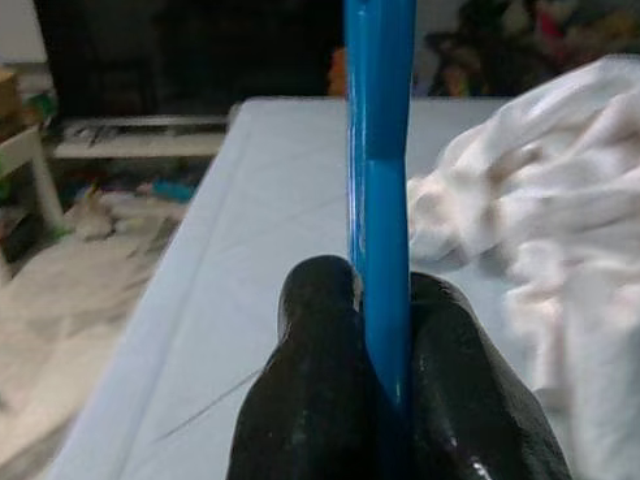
Prompt: the depth at the point at (367, 51)?
a: 5.0 centimetres
b: 3.2 centimetres
c: 7.6 centimetres
Response: c

Prompt: quick check: the point at (113, 383) or the point at (334, 314) closer to cam?
a: the point at (113, 383)
b: the point at (334, 314)
Response: b

Prompt: So how far away from us is the point at (574, 315) in this picture?
a: 24.1 centimetres
b: 13.4 centimetres
c: 4.2 centimetres
d: 7.5 centimetres
Response: a

Prompt: Give me the depth of the point at (505, 297).
a: 31.5 centimetres
b: 45.6 centimetres
Response: a

Prompt: Find the depth of the point at (169, 370).
a: 39.9 centimetres
b: 17.2 centimetres
c: 26.2 centimetres
d: 11.3 centimetres
Response: c

Prompt: So how far away from us is the point at (297, 185) in this picture?
a: 207.2 centimetres
b: 50.8 centimetres
c: 102.6 centimetres
Response: b

Prompt: What is the true 3D distance from the point at (297, 185) to the point at (169, 370)?
a: 15.9 centimetres
b: 27.7 centimetres
c: 48.2 centimetres
Response: b

